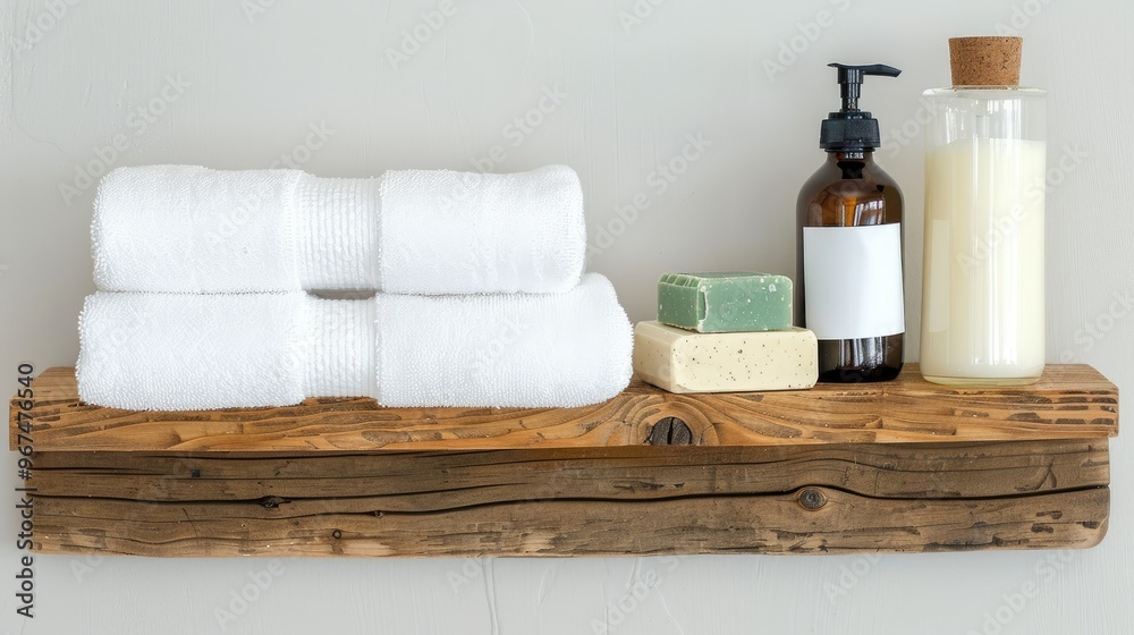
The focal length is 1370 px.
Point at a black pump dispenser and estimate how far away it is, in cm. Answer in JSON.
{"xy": [851, 117], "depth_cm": 84.9}
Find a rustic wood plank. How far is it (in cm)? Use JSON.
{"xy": [612, 420], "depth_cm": 80.9}
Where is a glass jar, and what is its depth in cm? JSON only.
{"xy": [984, 236], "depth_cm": 82.8}
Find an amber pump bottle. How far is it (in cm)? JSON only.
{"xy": [852, 245], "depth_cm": 83.6}
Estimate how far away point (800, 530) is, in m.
0.922
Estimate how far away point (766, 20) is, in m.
0.921
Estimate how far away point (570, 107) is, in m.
0.919
